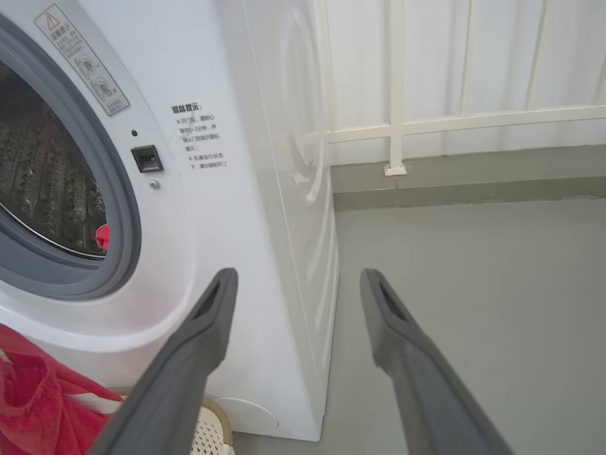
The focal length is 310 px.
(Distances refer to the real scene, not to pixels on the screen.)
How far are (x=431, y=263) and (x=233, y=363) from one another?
639mm

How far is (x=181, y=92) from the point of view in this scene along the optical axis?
0.707ft

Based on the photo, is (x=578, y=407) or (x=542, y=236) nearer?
(x=578, y=407)

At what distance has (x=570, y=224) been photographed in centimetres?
90.5

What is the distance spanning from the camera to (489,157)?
3.991 ft

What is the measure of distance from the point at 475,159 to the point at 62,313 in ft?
4.373

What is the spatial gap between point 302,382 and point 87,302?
11.96 inches

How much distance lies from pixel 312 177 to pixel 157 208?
0.817ft

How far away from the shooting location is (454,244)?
0.901 m

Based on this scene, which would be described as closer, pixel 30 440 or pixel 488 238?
pixel 30 440

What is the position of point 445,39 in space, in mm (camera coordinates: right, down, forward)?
(474, -625, 1091)

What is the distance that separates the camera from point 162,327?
14.56 inches

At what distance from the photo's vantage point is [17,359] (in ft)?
0.850

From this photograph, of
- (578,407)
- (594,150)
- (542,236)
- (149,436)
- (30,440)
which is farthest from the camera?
(594,150)

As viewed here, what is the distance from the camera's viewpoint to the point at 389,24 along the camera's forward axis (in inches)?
42.50

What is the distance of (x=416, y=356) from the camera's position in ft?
0.234

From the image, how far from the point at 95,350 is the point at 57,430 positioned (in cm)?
16.7

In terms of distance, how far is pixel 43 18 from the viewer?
0.725 ft

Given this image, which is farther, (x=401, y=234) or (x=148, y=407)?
(x=401, y=234)

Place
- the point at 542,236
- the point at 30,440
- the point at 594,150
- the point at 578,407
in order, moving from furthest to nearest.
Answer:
the point at 594,150 > the point at 542,236 > the point at 578,407 > the point at 30,440

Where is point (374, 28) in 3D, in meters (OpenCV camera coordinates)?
(0.235, -0.665, 1.094)

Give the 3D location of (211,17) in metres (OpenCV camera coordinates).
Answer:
(-0.056, -0.127, 0.192)

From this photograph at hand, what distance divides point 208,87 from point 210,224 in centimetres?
10.8
